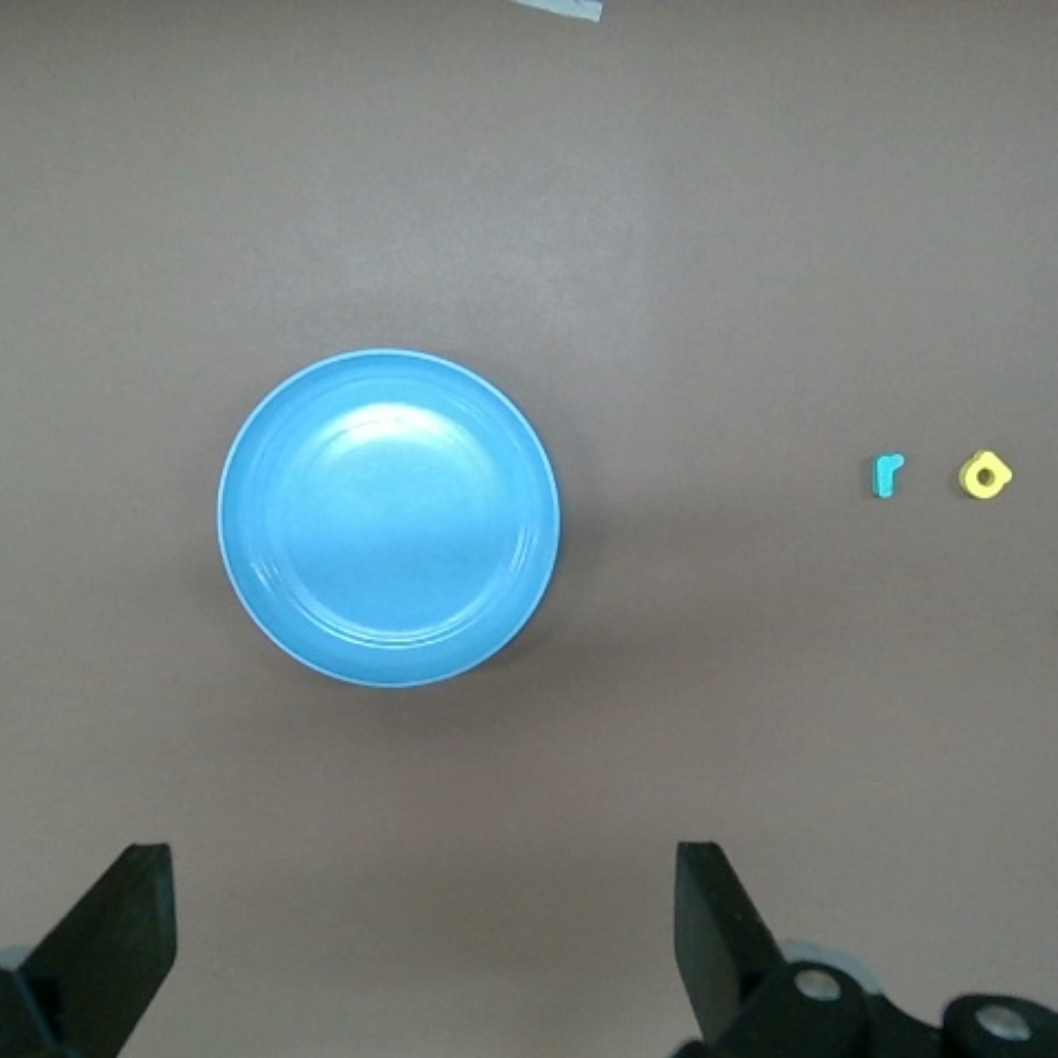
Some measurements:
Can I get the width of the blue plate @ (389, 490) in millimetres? 199 mm
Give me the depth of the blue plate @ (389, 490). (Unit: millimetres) 513 mm
